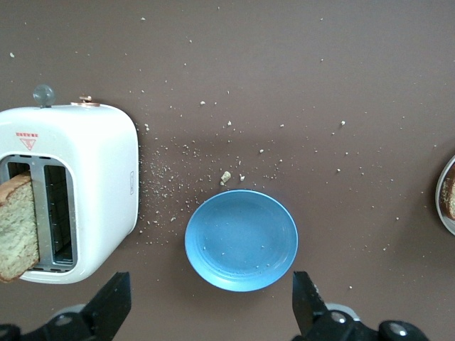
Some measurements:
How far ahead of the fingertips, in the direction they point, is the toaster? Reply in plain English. The toaster is 14.8cm ahead.
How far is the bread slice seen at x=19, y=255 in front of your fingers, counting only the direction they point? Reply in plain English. The bread slice seen at x=19, y=255: 14.5cm.
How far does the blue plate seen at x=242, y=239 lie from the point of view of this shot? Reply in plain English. It's 50.1cm away.
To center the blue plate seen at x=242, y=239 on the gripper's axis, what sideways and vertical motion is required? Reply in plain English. The alignment correction needed for the blue plate seen at x=242, y=239 in gripper coordinates is 3.3cm right and 8.8cm down.
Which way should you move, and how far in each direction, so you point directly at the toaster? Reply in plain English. Just 15.9cm left and 7.7cm up.
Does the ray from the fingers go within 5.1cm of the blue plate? no
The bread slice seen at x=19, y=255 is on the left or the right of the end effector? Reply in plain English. For the bread slice seen at x=19, y=255, it's left.
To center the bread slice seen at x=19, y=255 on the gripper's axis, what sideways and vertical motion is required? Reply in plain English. It's 23.1cm left and 4.5cm down in the gripper's frame.
